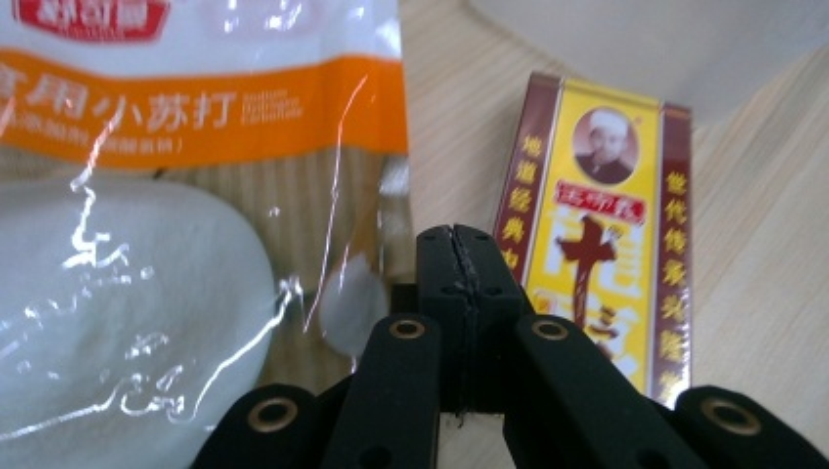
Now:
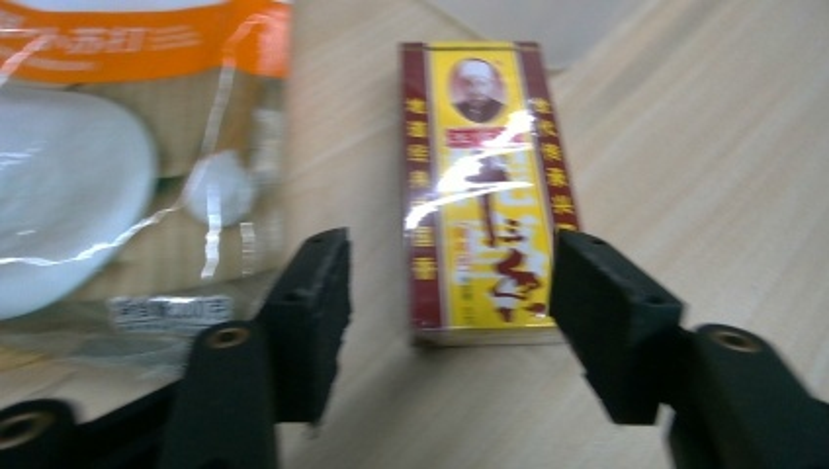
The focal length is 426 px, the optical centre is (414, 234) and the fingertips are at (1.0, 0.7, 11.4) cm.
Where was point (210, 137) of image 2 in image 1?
[336, 240]
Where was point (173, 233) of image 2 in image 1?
[309, 373]
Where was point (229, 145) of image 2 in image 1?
[358, 248]
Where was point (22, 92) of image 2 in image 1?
[102, 185]
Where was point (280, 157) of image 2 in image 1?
[410, 252]
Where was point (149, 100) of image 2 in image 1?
[252, 190]
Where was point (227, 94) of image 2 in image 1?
[347, 182]
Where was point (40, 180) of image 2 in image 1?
[137, 304]
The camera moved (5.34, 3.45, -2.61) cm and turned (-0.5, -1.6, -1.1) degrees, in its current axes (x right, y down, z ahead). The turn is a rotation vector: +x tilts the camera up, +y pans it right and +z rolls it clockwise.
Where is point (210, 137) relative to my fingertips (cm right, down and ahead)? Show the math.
Match in image 1: (336, 240)
Lens distortion: small
Corrected for the turn = (336, 240) rotated by (0.5, 1.6, 1.1) degrees = (348, 235)
Disparity in x = 348 - 210 = 138 px
Pixels from centre = 348 - 414 = -66 px
Depth = (focal length * move right - pixels from centre * move ahead) / disparity = (426 * 5.34 - (-66) * (-2.61)) / 138 = (2274.84 - 172.26) / 138 = 2102.58 / 138 = 15.2 cm
Right of the camera = (x - centre x) * depth / focal length = (210 - 414) * 15.2 / 426 = -7.3 cm
Down from the camera = (y - centre y) * depth / focal length = (137 - 234) * 15.2 / 426 = -3.5 cm
From the fingertips = (right, down, depth) - fingertips = (-7.3, -3.5, 15.2) - (1.0, 0.7, 11.4) = (-8.3, -4.2, 3.8) cm
If I closed now, would that point be between the fingertips? no
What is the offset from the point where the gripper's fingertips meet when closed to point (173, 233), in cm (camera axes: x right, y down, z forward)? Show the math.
Match in image 1: (309, 373)
Lens distortion: small
Corrected for the turn = (309, 373) rotated by (0.5, 1.6, 1.1) degrees = (319, 366)
Disparity in x = 319 - 173 = 146 px
Pixels from centre = 319 - 414 = -95 px
Depth = (focal length * move right - pixels from centre * move ahead) / disparity = (426 * 5.34 - (-95) * (-2.61)) / 146 = (2274.84 - 247.95) / 146 = 2026.89 / 146 = 13.9 cm
Right of the camera = (x - centre x) * depth / focal length = (173 - 414) * 13.9 / 426 = -7.9 cm
Down from the camera = (y - centre y) * depth / focal length = (233 - 234) * 13.9 / 426 = 0.0 cm
From the fingertips = (right, down, depth) - fingertips = (-7.9, 0.0, 13.9) - (1.0, 0.7, 11.4) = (-8.9, -0.7, 2.5) cm
If I closed now, would that point be between the fingertips? no
